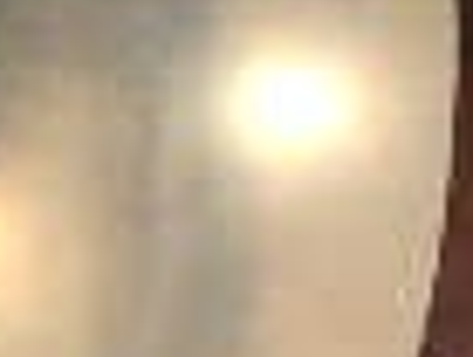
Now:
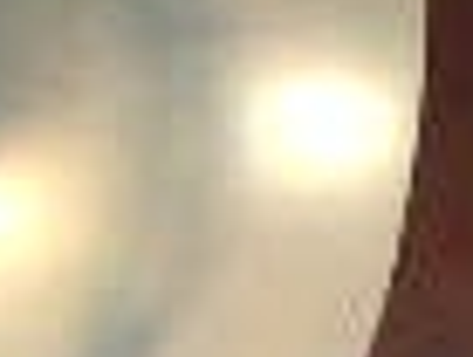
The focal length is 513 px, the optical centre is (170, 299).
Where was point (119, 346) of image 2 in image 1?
out of view
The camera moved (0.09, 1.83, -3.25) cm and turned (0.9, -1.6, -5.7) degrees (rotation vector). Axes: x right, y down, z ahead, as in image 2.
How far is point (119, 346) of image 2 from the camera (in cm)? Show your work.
In image 1: out of view, so can't triangulate
Estimated depth ≈ 11.7 cm
